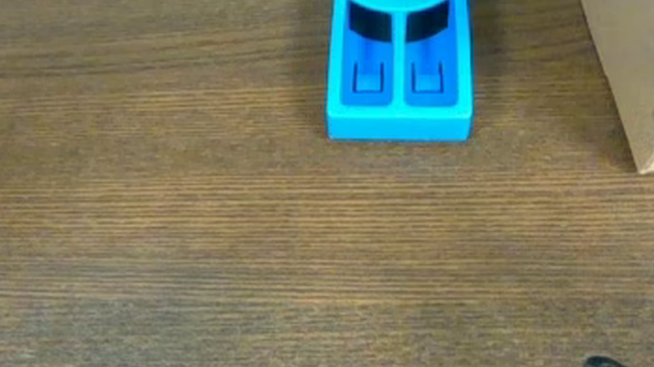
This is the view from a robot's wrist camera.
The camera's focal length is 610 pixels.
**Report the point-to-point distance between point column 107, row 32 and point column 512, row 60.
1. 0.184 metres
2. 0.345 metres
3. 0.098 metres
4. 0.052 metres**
1. 0.184 metres

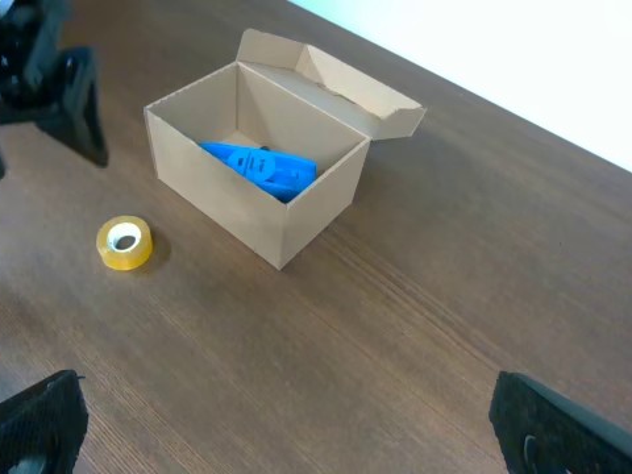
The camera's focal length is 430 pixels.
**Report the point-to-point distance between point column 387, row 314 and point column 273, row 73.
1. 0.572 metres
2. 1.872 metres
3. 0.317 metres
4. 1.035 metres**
3. 0.317 metres

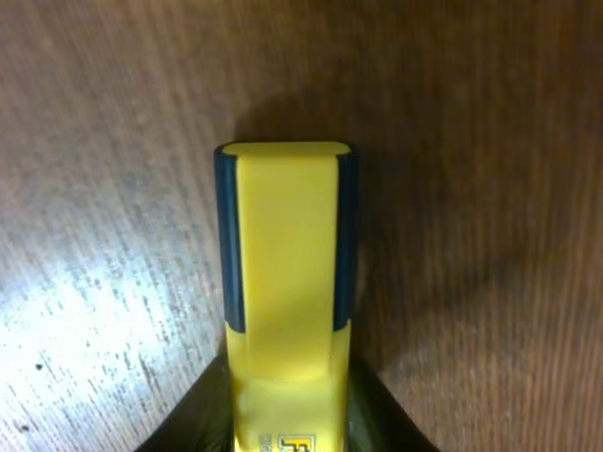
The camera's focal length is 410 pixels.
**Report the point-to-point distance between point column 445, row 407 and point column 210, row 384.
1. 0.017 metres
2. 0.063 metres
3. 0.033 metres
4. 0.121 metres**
2. 0.063 metres

